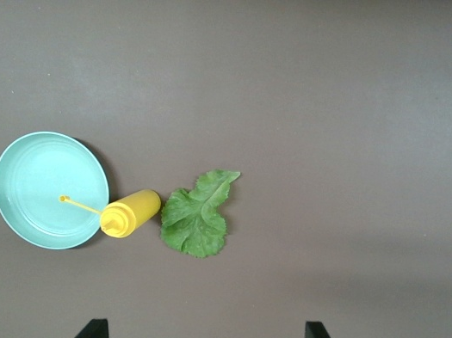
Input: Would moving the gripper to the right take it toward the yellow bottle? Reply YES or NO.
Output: NO
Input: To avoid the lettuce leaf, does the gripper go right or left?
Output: right
